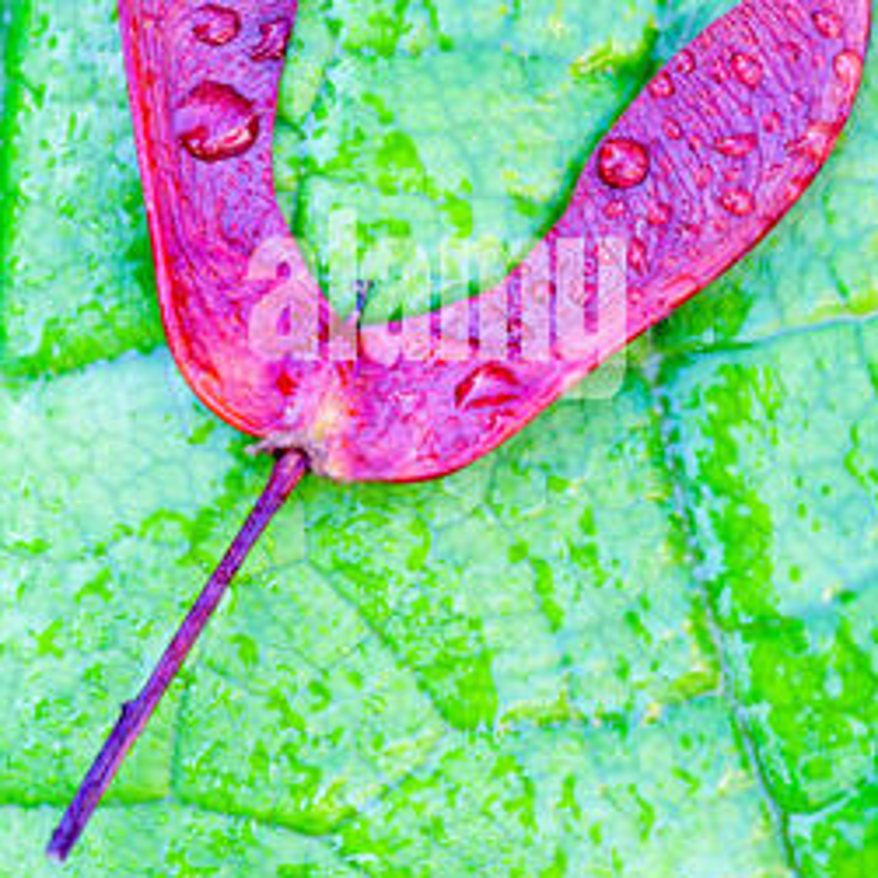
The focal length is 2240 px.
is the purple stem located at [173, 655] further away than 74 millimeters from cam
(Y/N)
Y
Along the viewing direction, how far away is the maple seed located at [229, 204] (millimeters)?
Depth: 115 millimeters.
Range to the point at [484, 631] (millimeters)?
Somewhere near 121 millimeters.
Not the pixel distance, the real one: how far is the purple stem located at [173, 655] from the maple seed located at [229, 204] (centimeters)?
~2.3 centimeters
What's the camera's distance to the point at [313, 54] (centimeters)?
It's about 11.9 centimeters away.
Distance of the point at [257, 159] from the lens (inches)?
Depth: 4.6 inches.
